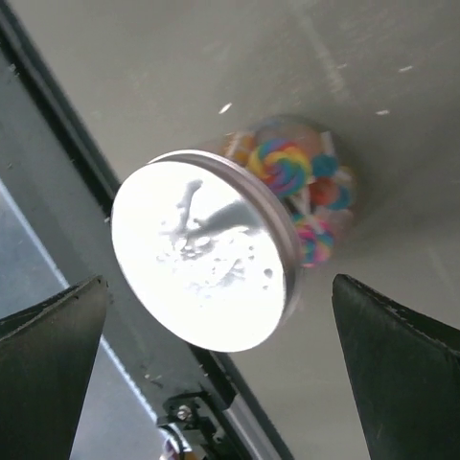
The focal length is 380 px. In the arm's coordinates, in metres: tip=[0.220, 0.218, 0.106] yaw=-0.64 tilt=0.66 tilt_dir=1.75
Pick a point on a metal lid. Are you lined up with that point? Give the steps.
Metal lid: pixel (206, 241)
Spot straight below the gripper: (219, 284)
Offset right in the image: about 0.000 m
Offset up in the image: about 0.022 m
Image right, in the arm's axes = (cos(yaw), sin(yaw)) = (cos(-0.64), sin(-0.64)) = (0.802, -0.597)
Image up, in the arm's axes = (-sin(yaw), cos(yaw)) = (0.597, 0.802)
Move = offset right * image right + offset up * image up = 0.000 * (0.802, -0.597) + 0.022 * (0.597, 0.802) = (0.013, 0.018) m
Goal = tip + move = (0.220, 0.218) + (0.013, 0.018) = (0.233, 0.236) m
Length of the move = sqrt(0.013^2 + 0.018^2) = 0.022 m
Lined up (within 0.02 m)? 0.022 >= 0.02, so no
